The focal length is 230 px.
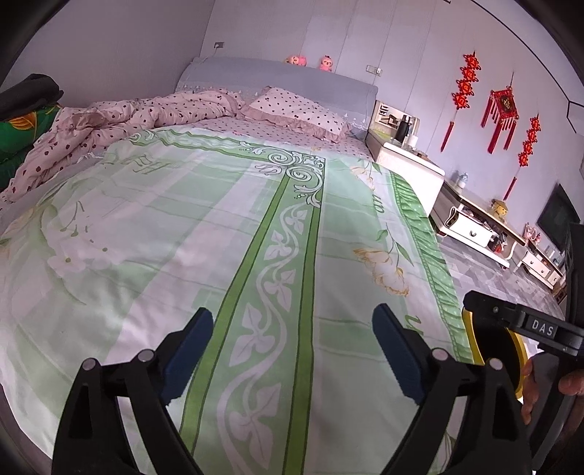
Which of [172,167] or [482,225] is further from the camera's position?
[482,225]

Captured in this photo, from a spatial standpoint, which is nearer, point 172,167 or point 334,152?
point 172,167

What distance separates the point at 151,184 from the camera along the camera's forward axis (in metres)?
0.397

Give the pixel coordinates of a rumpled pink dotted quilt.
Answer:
[110, 124]

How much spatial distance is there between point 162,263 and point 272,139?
1.081 meters

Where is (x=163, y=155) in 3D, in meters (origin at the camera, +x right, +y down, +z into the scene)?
(-0.356, -0.259, 0.510)

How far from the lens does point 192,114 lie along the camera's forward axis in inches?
44.56

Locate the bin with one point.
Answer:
(520, 345)

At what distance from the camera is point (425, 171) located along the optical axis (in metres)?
1.111

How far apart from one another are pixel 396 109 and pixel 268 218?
88.07 inches

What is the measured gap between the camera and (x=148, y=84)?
1.317 meters

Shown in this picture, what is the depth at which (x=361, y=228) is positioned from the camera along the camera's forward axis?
1.380 feet

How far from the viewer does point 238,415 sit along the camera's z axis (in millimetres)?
139

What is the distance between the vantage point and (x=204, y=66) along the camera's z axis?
163.3 centimetres

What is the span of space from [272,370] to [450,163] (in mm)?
2740

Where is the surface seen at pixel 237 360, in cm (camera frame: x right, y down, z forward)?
(-4.9, 9.9, 17.9)

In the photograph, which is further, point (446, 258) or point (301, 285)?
point (446, 258)

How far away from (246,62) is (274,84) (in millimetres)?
478

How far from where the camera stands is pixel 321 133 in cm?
141.3
